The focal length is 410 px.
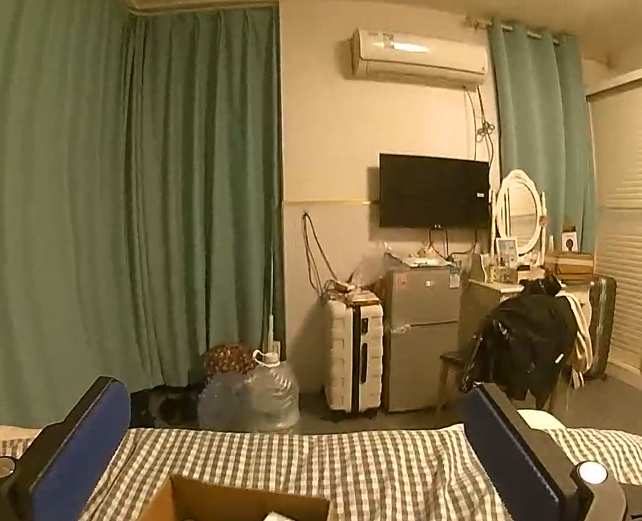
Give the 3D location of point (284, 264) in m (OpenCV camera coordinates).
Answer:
(-0.216, 0.025, 2.410)

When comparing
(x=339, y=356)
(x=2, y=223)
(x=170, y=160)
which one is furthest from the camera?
(x=170, y=160)

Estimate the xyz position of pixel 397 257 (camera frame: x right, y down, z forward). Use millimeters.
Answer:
(422, -17, 2232)

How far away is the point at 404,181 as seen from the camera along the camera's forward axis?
236.5 cm

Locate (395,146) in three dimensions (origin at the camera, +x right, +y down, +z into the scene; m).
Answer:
(0.459, -0.697, 2.410)

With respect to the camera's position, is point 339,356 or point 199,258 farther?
point 199,258

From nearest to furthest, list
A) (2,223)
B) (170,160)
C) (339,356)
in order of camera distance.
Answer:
(2,223) < (339,356) < (170,160)

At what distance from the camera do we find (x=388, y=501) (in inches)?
20.00

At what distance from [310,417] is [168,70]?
224.1 centimetres

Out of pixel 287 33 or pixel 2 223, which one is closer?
pixel 2 223

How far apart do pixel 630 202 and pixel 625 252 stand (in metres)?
0.338

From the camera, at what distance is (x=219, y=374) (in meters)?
2.238

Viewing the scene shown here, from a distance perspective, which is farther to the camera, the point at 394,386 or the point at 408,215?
the point at 408,215

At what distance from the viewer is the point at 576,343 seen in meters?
1.442

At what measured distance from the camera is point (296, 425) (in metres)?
1.852

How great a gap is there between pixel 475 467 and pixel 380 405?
5.395ft

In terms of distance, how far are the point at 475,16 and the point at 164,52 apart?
2139 mm

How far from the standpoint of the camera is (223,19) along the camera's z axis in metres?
2.269

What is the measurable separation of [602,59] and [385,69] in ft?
6.905

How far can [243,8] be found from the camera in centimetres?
228.1

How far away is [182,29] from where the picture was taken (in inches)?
88.43

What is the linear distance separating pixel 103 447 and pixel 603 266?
10.468 feet

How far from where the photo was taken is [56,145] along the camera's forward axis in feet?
4.432
